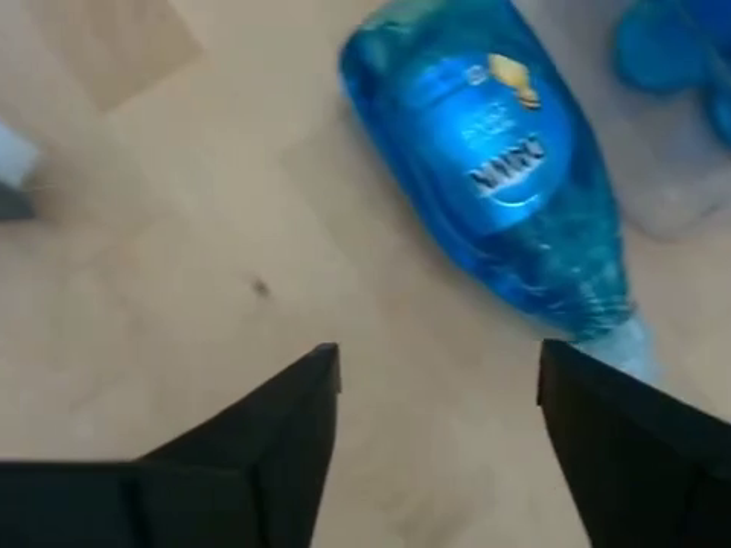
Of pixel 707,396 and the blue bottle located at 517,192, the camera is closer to the blue bottle located at 517,192.
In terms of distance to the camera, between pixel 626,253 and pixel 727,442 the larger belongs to pixel 626,253.
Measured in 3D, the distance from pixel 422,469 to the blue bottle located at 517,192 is 0.115 meters.
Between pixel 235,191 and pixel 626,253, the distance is 0.171 meters.
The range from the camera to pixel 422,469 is 0.197 meters.
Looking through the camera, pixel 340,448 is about 0.195 meters away.
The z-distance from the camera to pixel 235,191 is 0.202 meters.
